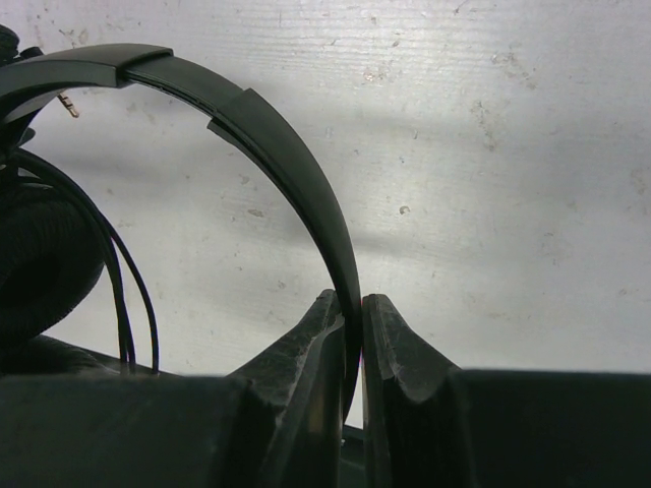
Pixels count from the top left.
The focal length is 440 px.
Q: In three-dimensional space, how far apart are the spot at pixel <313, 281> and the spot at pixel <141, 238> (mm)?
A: 142
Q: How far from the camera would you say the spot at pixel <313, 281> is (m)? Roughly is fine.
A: 0.31
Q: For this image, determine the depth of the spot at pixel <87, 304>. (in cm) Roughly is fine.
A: 39
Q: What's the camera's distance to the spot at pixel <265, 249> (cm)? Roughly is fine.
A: 32
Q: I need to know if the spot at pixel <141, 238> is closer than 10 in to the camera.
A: No.
